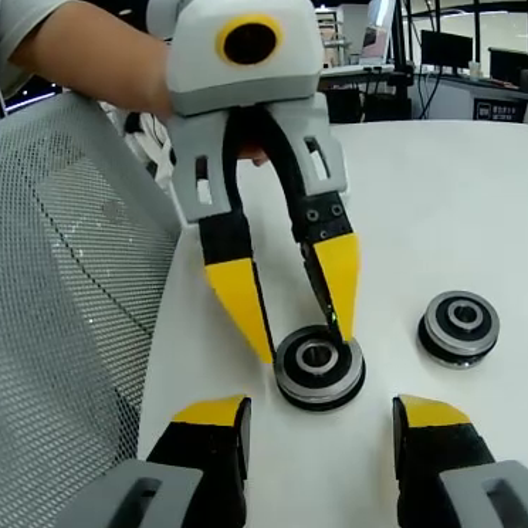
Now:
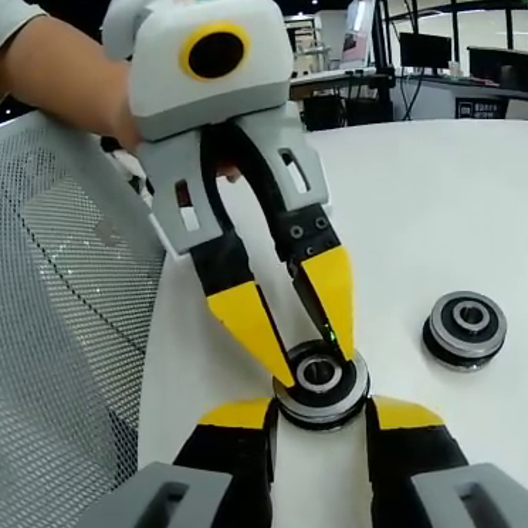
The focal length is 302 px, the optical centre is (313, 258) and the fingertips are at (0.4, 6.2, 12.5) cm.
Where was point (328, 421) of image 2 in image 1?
[323, 402]
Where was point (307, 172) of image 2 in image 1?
[329, 161]
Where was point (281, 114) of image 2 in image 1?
[310, 104]
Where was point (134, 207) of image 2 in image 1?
[148, 190]
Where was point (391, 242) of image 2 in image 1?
[397, 237]
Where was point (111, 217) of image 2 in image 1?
[123, 200]
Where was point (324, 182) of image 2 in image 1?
[344, 171]
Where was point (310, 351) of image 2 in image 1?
[309, 335]
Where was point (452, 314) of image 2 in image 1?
[446, 312]
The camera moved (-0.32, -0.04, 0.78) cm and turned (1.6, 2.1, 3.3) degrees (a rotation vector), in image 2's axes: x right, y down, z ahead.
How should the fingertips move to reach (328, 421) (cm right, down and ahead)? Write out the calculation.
In image 1: (323, 402)
Lens distortion: too large to triangulate
Estimated depth: about 11.0 cm
Right of the camera: about 0.6 cm
Down from the camera: about 6.6 cm
Offset = (right, down, depth) - fingertips = (0.6, 6.6, 11.0) - (0.4, 6.2, 12.5) = (0.2, 0.4, -1.5) cm
Is that point where the fingertips would close? yes
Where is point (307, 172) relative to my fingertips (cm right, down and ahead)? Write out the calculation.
In image 1: (329, 161)
Lens distortion: small
Without the rotation = (329, 161) rotated by (-1.6, -2.1, -3.3) degrees = (313, 170)
Parallax in x = 313 - 307 = 6 px, too small to triangulate
Estimated depth: about 13.2 cm
Right of the camera = (x - centre x) * depth / focal length = (307 - 313) * 13.2 / 302 = -0.3 cm
Down from the camera = (y - centre y) * depth / focal length = (172 - 258) * 13.2 / 302 = -3.8 cm
Offset = (right, down, depth) - fingertips = (-0.3, -3.8, 13.2) - (0.4, 6.2, 12.5) = (-0.7, -10.0, 0.7) cm
Is that point where the fingertips would close? no
